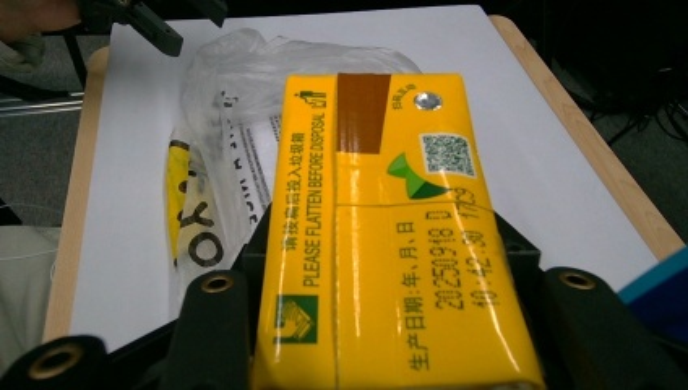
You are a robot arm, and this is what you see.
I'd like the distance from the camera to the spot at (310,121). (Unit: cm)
That's 8.8 centimeters.
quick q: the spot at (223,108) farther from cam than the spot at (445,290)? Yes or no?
Yes
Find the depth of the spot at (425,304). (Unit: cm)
About 6.5 centimeters.
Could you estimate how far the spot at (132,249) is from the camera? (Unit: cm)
About 29.6 centimeters.
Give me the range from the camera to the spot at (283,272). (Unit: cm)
Depth: 7.0 centimeters.
